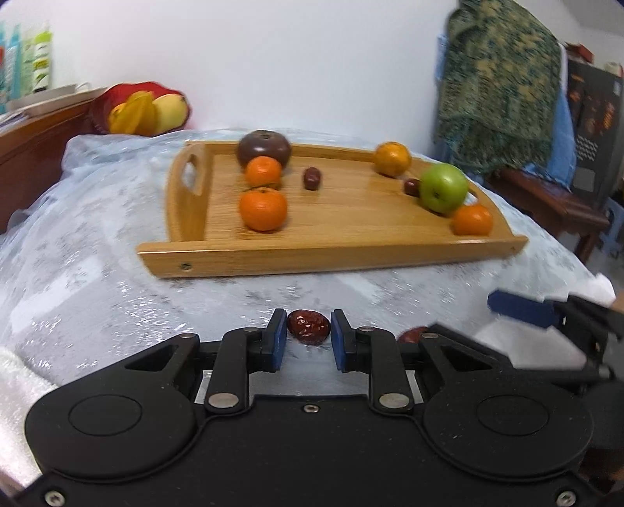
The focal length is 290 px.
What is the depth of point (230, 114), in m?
0.656
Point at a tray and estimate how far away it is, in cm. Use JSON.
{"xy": [360, 222], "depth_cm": 26.8}
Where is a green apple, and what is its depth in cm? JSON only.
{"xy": [443, 183], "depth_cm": 28.5}
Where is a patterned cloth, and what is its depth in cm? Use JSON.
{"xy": [499, 90], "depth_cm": 66.2}
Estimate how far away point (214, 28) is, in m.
0.521
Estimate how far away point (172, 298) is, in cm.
17.0
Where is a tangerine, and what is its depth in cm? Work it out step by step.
Position in the image: (263, 208)
Endpoints: (239, 209), (287, 209)
Apparent span = 287 - 239 = 48 px
Physical span ≈ 3.7 cm
Distance from the camera = focal length · physical span / apparent span = 290 · 3.7 / 48 = 22.4 cm
